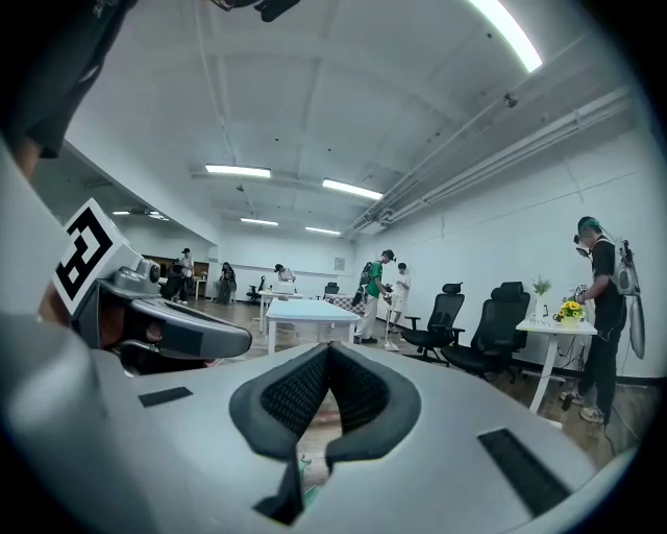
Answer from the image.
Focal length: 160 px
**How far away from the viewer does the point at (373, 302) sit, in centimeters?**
259.9 cm

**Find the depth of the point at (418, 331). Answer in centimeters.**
192.1 cm

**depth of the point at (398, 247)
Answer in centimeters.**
407.0 cm

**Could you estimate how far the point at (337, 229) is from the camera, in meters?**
5.661 m

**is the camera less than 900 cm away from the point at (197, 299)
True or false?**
true

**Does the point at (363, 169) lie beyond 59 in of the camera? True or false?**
true

